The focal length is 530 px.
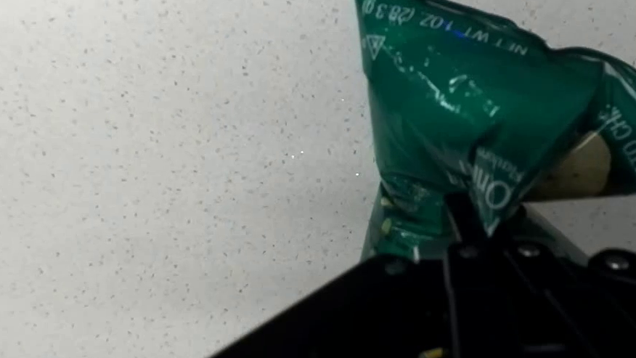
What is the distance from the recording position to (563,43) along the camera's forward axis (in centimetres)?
32.9

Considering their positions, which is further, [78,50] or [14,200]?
[14,200]

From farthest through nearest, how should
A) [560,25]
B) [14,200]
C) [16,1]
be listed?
1. [14,200]
2. [16,1]
3. [560,25]

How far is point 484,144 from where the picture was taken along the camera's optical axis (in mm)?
140

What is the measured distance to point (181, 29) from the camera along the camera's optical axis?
0.362 m

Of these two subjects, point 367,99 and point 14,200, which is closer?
point 367,99

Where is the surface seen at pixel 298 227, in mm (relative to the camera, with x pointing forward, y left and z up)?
(386, 13, -35)

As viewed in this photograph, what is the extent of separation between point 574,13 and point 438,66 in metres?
0.232

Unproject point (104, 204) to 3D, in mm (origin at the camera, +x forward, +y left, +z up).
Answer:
(402, 153, -18)

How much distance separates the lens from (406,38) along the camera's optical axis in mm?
151

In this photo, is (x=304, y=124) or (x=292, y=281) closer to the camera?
(x=304, y=124)

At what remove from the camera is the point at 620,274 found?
0.353 feet

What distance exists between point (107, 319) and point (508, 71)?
382 millimetres

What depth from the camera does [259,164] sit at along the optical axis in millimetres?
378

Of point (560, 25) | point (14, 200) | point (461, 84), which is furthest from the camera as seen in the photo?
point (14, 200)

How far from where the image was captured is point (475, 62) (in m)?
0.143

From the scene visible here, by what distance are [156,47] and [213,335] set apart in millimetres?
216

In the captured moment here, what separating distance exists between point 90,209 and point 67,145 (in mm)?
48

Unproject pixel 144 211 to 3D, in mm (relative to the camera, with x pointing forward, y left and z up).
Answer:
(400, 125, -24)

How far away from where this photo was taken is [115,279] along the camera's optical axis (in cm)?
41.7

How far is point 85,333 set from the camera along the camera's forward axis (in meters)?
0.433

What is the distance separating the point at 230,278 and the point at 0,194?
0.580ft

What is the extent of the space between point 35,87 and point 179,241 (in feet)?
0.473
